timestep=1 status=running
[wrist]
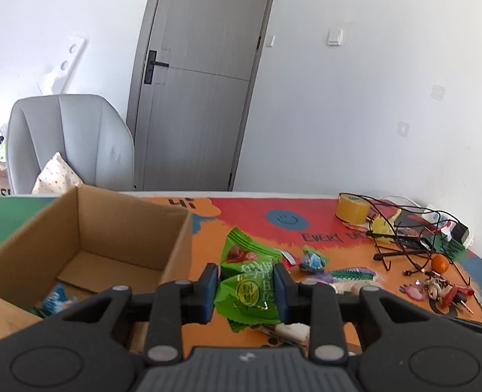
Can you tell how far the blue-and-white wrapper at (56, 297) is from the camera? Roughly 0.217 metres
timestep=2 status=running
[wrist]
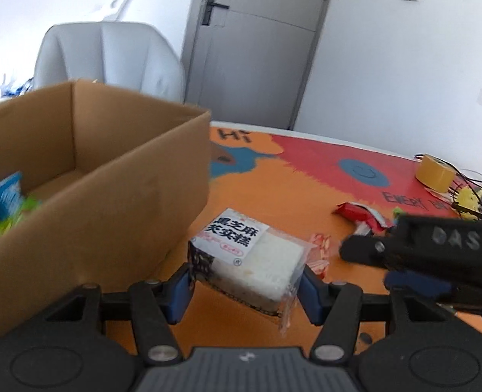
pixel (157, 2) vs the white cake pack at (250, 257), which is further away Pixel (157, 2)
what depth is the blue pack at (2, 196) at Roughly 0.163 metres
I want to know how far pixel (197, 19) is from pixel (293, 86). Roughly 0.826 metres
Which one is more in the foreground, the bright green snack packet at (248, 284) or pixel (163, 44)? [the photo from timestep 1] The bright green snack packet at (248, 284)
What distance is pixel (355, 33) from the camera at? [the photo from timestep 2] Roughly 1.320 metres
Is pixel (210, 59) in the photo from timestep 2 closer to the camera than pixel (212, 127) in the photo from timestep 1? Yes
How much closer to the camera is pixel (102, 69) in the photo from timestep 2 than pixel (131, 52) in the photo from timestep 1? 0.896 metres
